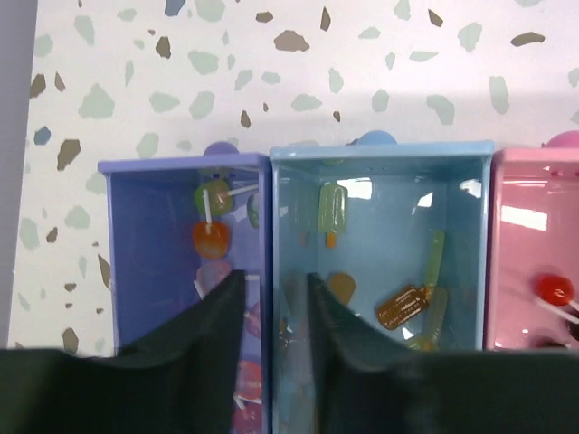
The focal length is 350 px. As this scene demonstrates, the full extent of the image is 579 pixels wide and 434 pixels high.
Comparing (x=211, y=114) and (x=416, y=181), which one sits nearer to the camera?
(x=416, y=181)

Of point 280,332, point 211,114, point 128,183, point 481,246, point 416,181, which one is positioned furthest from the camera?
point 211,114

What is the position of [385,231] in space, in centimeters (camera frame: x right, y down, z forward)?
(4.8, 0.6, 18.8)

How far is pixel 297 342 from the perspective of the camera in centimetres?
16.4

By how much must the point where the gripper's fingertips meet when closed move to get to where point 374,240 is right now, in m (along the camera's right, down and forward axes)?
(0.051, -0.014, 0.042)

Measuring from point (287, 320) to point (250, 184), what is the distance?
0.087 m

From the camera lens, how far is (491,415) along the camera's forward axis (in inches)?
1.18

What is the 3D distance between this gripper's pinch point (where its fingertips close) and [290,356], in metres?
0.037

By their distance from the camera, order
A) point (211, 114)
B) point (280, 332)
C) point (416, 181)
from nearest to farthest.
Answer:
1. point (280, 332)
2. point (416, 181)
3. point (211, 114)

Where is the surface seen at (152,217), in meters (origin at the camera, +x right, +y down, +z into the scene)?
(-0.071, -0.001, 0.176)

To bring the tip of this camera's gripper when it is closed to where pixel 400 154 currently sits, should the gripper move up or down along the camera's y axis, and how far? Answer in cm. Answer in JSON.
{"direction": "up", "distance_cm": 4.6}

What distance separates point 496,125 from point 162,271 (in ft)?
0.612

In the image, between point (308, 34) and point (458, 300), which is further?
point (308, 34)

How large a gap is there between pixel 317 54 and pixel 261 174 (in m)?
0.103

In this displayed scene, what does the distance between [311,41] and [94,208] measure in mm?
178

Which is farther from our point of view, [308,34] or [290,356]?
[308,34]

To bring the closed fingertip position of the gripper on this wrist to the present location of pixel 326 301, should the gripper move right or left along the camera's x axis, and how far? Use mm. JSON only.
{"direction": "right", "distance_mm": 17}

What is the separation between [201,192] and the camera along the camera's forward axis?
20.7cm

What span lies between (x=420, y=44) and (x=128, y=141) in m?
0.185

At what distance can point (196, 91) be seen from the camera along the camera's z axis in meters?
0.215

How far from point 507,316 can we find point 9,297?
1.105 feet

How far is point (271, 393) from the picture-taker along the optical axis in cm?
13.8

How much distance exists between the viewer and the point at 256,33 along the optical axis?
204mm

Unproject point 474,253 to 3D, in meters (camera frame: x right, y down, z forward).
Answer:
(0.062, 0.012, 0.121)

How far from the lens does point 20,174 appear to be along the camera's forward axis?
25.9 centimetres

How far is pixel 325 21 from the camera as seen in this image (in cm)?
19.3

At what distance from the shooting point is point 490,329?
116 millimetres
